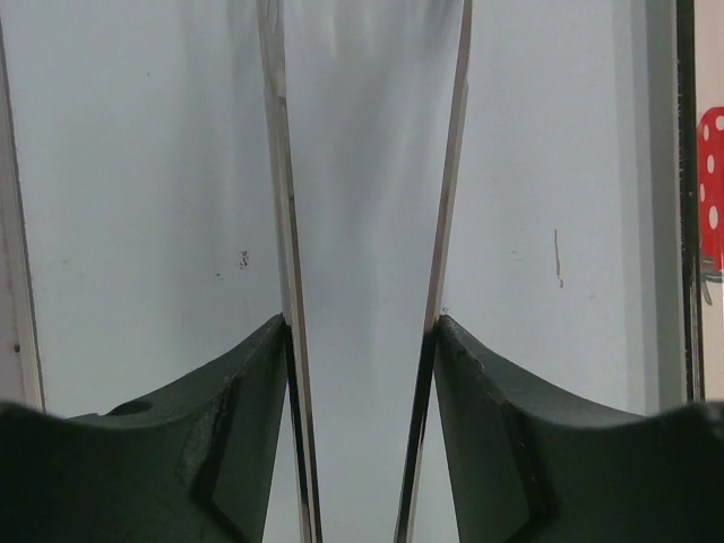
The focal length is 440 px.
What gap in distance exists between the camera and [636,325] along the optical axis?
190 millimetres

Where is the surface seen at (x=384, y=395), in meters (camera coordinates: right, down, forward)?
(0.008, 0.054, 0.199)

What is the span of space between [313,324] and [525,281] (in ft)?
0.31

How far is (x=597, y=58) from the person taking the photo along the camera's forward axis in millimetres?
186

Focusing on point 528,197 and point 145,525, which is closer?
point 145,525

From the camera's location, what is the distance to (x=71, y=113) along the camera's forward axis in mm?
202

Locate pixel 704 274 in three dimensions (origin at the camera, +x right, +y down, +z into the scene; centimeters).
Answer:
(14.1, 0.0, 18.2)

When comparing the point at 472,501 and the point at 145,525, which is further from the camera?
the point at 472,501

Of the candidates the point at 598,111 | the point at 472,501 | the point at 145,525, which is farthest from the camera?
the point at 598,111

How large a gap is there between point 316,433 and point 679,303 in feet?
0.54

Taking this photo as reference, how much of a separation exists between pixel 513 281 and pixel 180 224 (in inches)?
5.95

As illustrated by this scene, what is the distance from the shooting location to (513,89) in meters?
0.19

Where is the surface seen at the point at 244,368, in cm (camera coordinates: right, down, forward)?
(-2.7, 2.1, 9.9)

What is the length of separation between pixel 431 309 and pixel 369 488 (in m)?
0.09

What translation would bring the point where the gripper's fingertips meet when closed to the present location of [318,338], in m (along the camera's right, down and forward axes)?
(-0.020, 0.011, 0.050)

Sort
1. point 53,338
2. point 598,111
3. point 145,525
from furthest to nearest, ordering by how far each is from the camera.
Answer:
point 53,338 → point 598,111 → point 145,525

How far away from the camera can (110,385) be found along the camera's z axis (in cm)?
20.7

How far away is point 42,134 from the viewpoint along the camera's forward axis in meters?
0.20

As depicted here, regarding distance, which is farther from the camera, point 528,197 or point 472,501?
point 528,197

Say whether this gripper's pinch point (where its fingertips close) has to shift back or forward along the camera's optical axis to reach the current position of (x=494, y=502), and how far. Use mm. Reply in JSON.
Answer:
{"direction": "back", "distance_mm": 69}

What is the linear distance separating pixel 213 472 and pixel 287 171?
0.473 feet

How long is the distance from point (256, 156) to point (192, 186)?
3.2 cm

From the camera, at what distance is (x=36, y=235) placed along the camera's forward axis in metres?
0.21

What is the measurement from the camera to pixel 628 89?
18.6 cm

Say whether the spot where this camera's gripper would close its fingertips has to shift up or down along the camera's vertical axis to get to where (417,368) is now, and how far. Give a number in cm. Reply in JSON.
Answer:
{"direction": "down", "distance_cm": 2.4}

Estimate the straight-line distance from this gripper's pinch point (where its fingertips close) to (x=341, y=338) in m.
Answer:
0.05

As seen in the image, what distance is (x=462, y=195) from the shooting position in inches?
7.57
